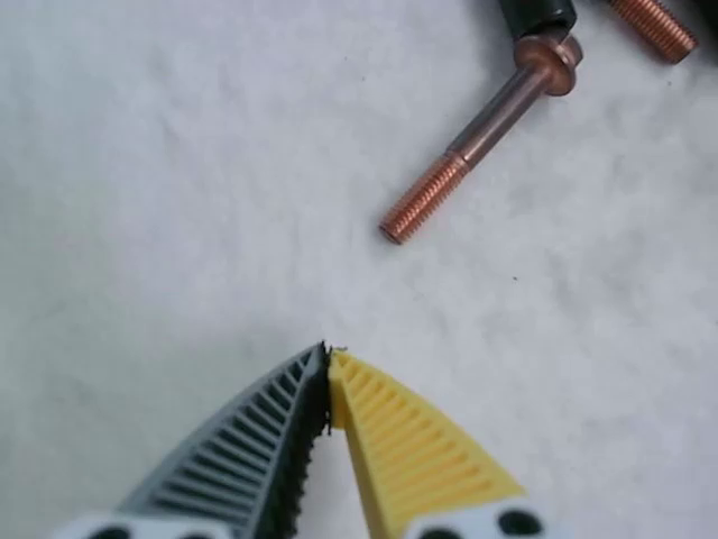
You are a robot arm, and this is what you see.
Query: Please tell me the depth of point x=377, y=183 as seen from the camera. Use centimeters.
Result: 15
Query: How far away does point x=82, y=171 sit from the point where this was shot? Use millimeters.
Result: 153
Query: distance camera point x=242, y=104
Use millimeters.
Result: 156
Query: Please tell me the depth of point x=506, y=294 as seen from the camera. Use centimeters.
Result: 14
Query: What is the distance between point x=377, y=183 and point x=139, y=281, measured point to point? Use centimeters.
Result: 7
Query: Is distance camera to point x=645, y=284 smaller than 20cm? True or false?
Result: True.
